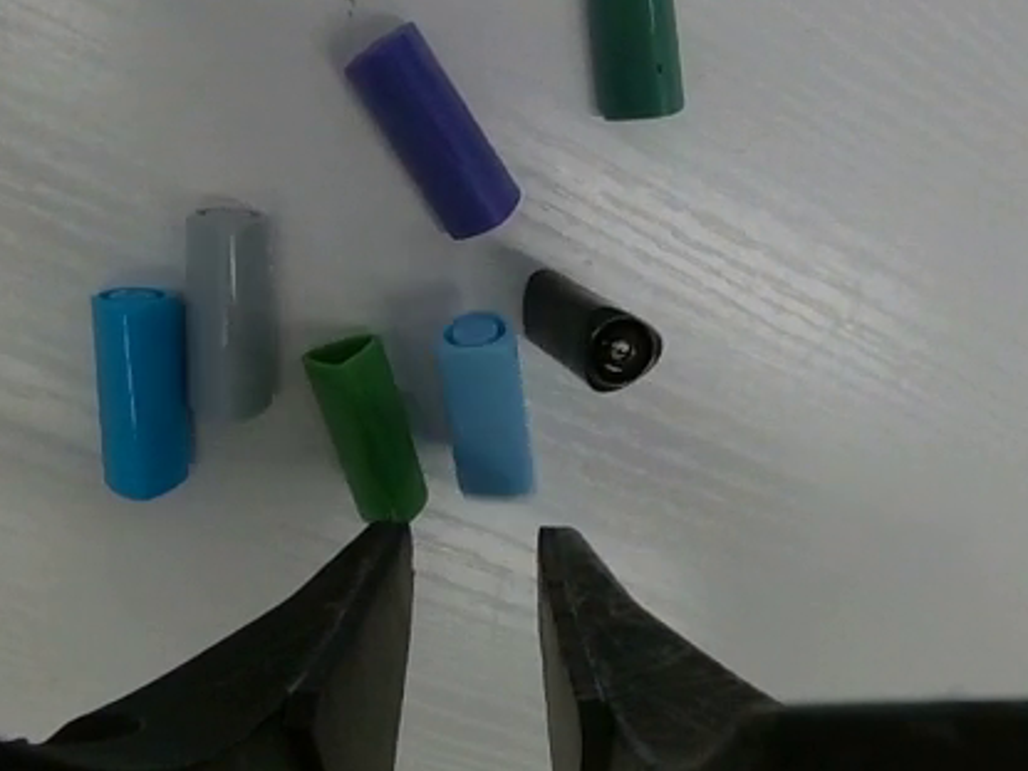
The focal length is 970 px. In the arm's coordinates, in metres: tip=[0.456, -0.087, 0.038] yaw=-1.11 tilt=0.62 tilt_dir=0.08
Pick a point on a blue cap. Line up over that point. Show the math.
Blue cap: at (400, 83)
Where the gripper would land: (447, 495)
Error right in the picture ≈ -0.007 m
Error up in the picture ≈ 0.067 m
Picture right, in the arm's axes = (cos(yaw), sin(yaw)) = (cos(-1.11), sin(-1.11)) = (0.445, -0.896)
Picture up, in the arm's axes = (-sin(yaw), cos(yaw)) = (0.896, 0.445)
Move = error right × picture right + error up × picture up = -0.007 × (0.445, -0.896) + 0.067 × (0.896, 0.445) = (0.057, 0.036) m
Target = tip + move = (0.456, -0.087) + (0.057, 0.036) = (0.513, -0.051) m
Distance to move = √(0.057² + 0.036²) = 0.067 m
Already lined up (within 0.02 m)? 0.067 ≥ 0.02, so no
